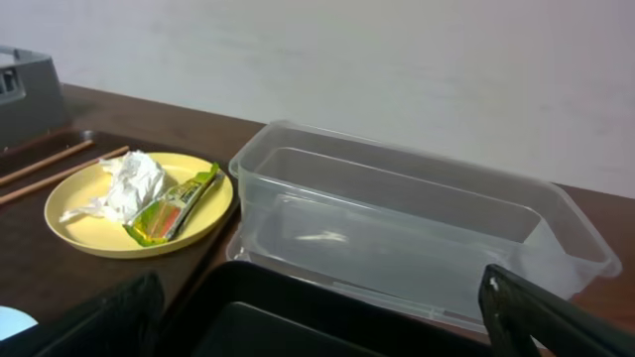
[request] Which way should the wrist camera pan, right or left, to bring the plate seen at column 93, row 234 to the middle of the image?
[reply] left
[request] From the camera's view, which side of the tissue seen at column 137, row 183, right or left, is nearer to the gripper?
[reply] right
